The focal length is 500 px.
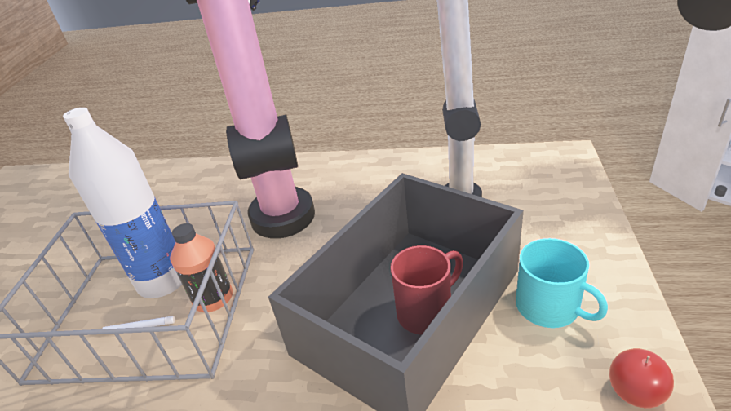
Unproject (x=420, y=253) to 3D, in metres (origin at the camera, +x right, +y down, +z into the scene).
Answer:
(0.076, 0.066, 0.693)

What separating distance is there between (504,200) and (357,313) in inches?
13.90

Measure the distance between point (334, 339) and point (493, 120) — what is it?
245.7cm

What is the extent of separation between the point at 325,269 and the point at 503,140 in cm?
215.1

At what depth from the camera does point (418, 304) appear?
64.7 cm

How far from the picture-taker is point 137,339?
74.2 centimetres

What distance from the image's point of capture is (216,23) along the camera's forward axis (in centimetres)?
69.6

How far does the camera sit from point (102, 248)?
92.6cm

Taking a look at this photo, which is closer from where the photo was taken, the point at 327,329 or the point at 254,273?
the point at 327,329

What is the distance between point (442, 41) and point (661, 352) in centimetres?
49.8

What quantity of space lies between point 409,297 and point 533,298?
0.163 meters

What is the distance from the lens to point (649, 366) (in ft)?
1.795

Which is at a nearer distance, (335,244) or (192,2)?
(335,244)

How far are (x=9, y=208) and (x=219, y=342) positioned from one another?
2.293 feet

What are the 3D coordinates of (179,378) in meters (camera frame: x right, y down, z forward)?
(-0.251, 0.234, 0.673)

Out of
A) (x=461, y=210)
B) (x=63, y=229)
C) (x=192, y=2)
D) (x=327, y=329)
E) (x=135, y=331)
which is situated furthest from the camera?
(x=192, y=2)

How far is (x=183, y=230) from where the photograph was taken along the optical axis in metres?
0.708

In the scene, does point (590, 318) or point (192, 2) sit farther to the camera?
point (192, 2)

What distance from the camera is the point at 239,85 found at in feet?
2.439

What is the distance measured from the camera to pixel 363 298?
2.460ft

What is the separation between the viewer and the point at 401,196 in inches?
31.32

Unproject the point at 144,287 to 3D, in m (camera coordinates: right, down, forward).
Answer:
(-0.350, 0.130, 0.792)

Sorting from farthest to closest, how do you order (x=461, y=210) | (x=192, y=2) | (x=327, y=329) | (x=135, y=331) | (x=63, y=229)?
1. (x=192, y=2)
2. (x=63, y=229)
3. (x=461, y=210)
4. (x=135, y=331)
5. (x=327, y=329)
